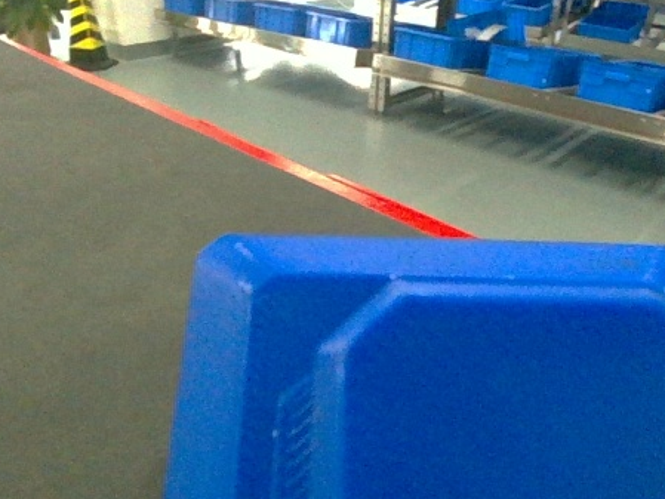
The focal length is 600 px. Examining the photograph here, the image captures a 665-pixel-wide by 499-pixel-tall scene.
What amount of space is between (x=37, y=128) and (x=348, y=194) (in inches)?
18.53

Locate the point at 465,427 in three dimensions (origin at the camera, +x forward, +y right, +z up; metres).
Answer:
(0.068, 0.015, -0.020)

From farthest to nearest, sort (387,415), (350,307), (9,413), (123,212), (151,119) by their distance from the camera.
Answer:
(151,119) → (123,212) → (9,413) → (350,307) → (387,415)

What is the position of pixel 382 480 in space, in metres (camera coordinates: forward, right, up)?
(0.063, 0.005, -0.025)

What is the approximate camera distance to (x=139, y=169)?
72.2 centimetres

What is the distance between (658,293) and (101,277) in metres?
0.500

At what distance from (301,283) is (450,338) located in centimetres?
2.9

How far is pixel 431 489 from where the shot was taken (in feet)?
0.215

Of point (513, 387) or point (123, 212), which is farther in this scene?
point (123, 212)

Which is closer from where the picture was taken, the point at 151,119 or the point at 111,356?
the point at 111,356

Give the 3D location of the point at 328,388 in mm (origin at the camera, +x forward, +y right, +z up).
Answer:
(65, 0, -15)

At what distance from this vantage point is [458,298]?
7.0cm

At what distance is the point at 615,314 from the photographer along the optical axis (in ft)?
0.229

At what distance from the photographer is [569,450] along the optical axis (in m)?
0.070

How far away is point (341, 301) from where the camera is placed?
9.0 cm

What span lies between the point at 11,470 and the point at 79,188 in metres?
0.400

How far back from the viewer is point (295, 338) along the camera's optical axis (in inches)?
3.51

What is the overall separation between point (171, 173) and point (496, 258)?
668 mm

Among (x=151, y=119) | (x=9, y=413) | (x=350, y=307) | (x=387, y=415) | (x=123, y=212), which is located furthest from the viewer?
(x=151, y=119)

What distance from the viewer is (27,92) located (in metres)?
0.973

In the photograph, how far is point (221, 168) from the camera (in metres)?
0.728

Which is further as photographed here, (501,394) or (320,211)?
(320,211)
